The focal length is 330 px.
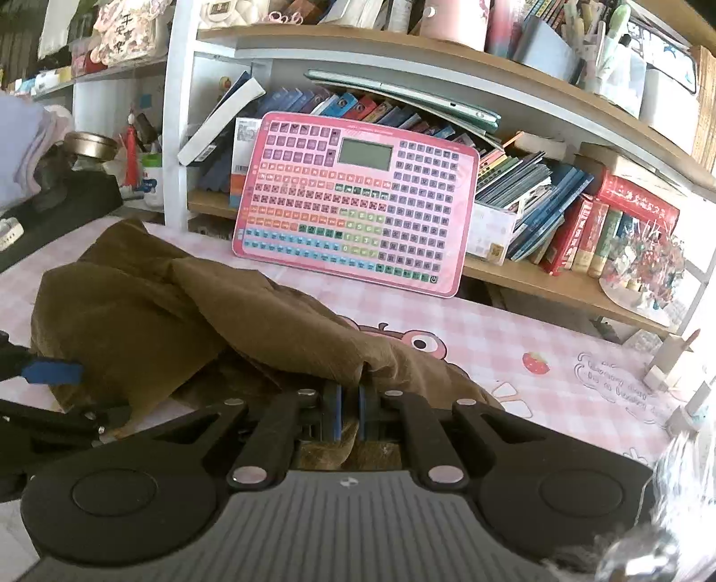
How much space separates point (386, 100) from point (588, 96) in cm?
29.0

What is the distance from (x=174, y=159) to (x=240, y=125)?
0.398 ft

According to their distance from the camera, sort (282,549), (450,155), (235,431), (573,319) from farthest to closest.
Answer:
(573,319), (450,155), (235,431), (282,549)

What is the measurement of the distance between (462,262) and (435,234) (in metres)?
0.052

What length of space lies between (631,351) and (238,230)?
643 mm

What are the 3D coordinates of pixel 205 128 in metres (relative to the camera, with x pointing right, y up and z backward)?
(-0.203, 0.245, -0.409)

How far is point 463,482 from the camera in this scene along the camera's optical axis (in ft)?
0.170

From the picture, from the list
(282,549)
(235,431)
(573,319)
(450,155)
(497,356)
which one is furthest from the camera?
(573,319)

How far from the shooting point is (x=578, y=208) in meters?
0.412

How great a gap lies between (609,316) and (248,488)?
0.585m

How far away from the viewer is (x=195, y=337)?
8.77 inches

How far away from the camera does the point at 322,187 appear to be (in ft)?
1.403

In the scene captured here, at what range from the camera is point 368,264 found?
0.434 meters

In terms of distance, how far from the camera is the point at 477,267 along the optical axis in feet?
1.468

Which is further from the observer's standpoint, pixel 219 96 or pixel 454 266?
pixel 219 96

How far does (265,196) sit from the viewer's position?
1.420 ft

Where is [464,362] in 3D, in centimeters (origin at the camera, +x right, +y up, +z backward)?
(12.4, -6.8, -32.8)

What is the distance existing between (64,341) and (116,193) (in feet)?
1.667

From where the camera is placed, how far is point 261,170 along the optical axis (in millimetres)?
430

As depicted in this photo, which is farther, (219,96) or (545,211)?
(219,96)

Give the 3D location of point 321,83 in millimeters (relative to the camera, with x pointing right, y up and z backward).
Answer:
(-35, 302, -400)

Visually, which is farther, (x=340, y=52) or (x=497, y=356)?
(x=340, y=52)

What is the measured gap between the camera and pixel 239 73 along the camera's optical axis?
22.11 inches
